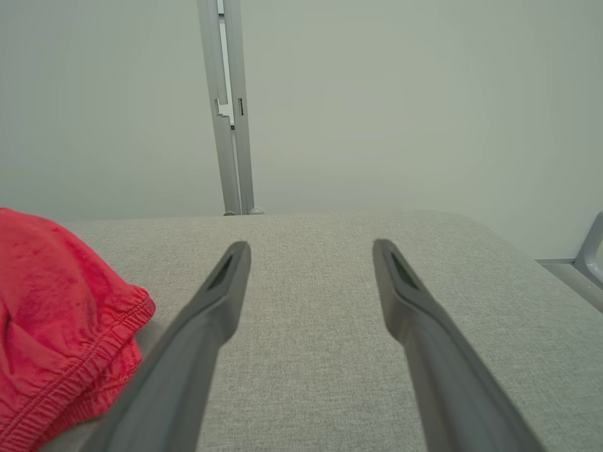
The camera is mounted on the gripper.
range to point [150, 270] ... 33.4 centimetres
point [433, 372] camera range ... 6.5 centimetres
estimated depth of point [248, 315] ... 28.0 centimetres
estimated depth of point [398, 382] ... 22.6 centimetres
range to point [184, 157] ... 70.6 centimetres
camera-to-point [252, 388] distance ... 22.1 centimetres
